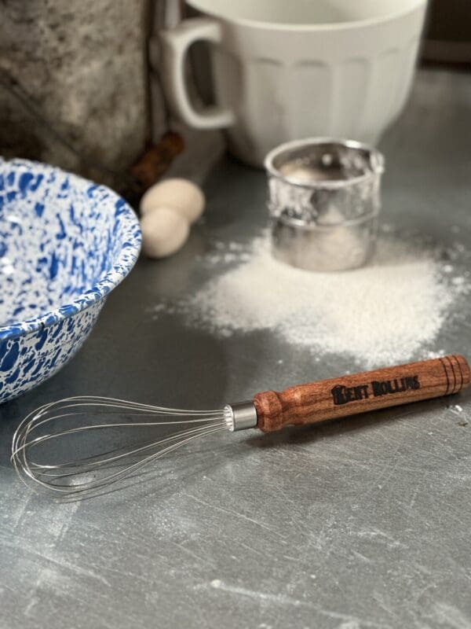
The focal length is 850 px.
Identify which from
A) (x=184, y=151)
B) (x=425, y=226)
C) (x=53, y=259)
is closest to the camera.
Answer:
(x=53, y=259)

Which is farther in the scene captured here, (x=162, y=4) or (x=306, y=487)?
(x=162, y=4)

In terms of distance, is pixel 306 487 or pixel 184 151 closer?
pixel 306 487

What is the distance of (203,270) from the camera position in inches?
28.4

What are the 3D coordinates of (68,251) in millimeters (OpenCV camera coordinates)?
(-127, -48, 650)

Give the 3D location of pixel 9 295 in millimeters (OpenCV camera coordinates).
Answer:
(-175, -15, 657)

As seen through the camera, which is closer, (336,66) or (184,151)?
(336,66)

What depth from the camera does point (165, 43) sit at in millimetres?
775

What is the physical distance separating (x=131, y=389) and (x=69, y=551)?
0.15 metres

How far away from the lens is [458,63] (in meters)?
1.11

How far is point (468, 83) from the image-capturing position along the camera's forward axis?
3.54ft

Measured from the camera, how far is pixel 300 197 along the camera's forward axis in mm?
685

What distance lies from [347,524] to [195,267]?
1.03 ft

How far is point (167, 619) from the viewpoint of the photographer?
42 centimetres

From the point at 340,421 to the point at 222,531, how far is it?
0.12m

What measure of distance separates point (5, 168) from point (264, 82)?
0.27m

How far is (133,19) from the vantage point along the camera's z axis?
2.50ft

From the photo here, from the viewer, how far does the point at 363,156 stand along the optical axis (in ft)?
2.44

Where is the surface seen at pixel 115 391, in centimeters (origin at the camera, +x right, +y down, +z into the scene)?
(-8, 5, 58)

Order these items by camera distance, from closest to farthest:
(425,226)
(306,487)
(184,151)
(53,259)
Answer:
1. (306,487)
2. (53,259)
3. (425,226)
4. (184,151)

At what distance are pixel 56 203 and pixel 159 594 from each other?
33 centimetres

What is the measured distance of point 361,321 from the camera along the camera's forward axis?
2.11ft

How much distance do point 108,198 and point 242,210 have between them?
0.24 meters
